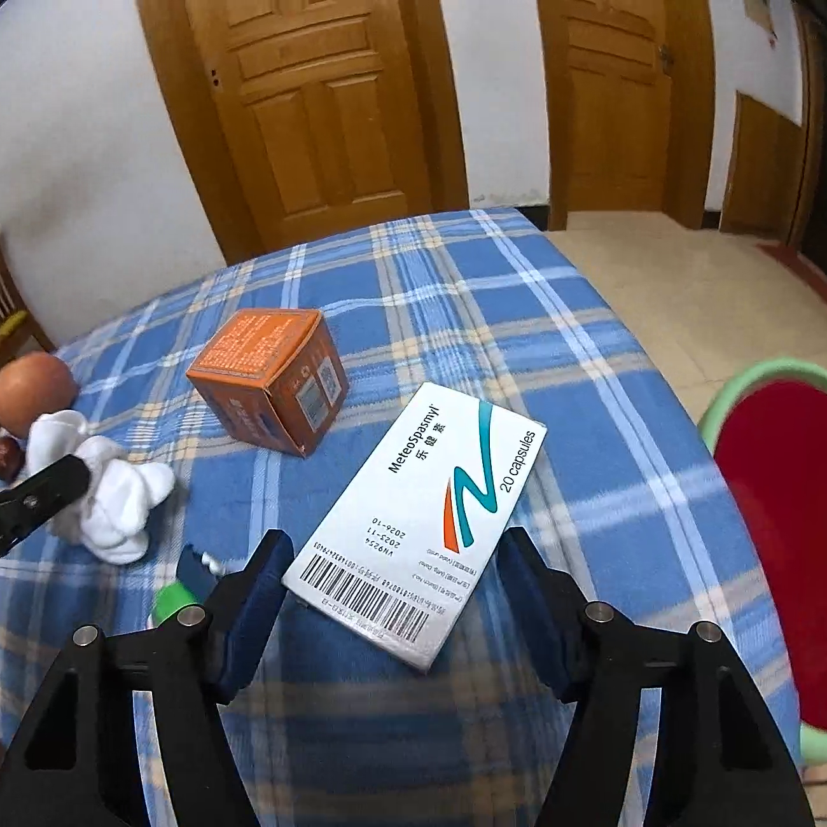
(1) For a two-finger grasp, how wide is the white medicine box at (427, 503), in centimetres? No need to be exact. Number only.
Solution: 5
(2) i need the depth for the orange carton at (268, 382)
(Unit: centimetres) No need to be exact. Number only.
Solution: 13
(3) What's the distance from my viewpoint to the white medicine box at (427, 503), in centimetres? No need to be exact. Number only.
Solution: 11
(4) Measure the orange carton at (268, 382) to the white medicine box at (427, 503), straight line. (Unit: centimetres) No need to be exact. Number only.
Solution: 7
